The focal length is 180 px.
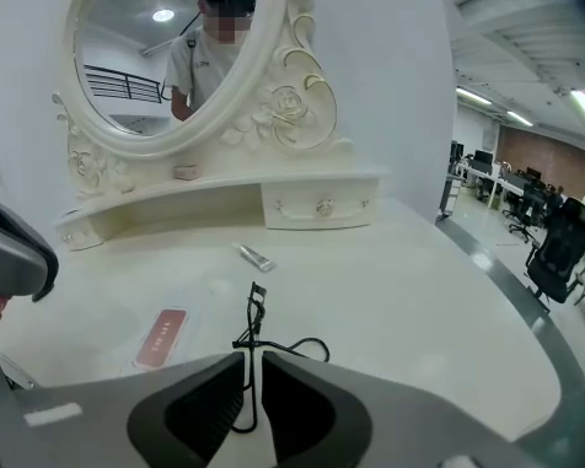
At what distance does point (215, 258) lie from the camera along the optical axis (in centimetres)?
22.8

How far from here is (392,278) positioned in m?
0.190

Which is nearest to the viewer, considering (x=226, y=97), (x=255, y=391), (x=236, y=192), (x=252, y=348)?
(x=255, y=391)

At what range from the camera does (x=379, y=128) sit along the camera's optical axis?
1.200 feet

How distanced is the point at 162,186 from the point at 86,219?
21.7 centimetres

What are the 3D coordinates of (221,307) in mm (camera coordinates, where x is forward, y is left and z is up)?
(154, 65, -68)

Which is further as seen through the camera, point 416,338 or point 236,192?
point 236,192

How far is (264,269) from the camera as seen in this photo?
0.205m

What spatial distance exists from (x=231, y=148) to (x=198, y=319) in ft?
1.040

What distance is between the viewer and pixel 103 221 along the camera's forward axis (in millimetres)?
290

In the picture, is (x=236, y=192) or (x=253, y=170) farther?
(x=236, y=192)

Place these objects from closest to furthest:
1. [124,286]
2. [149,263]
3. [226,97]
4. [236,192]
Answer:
[124,286] < [149,263] < [226,97] < [236,192]

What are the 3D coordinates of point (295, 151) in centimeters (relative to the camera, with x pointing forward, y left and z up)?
(34.1, -0.9, 15.3)

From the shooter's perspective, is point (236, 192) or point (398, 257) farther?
point (236, 192)

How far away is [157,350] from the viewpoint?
97 mm

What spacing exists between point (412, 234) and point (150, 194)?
421 millimetres

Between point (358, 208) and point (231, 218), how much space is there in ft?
0.747

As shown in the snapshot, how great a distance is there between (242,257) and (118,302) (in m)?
0.167

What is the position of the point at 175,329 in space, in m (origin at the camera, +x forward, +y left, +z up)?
(0.115, 0.092, -0.075)

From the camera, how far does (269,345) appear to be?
12.2cm

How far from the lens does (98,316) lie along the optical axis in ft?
0.410

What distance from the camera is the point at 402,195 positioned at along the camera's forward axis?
438mm

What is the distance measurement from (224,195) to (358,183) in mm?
253
